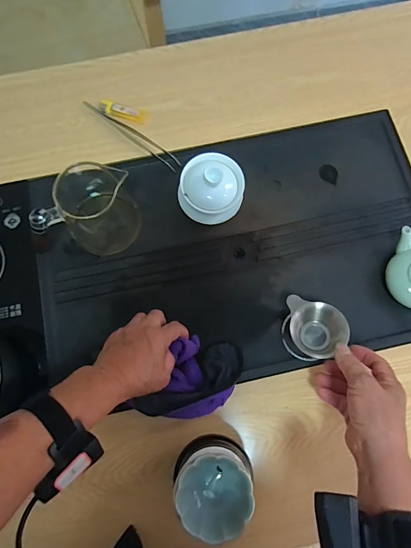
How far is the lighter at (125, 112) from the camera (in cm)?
57.5
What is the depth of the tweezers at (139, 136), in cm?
56.6
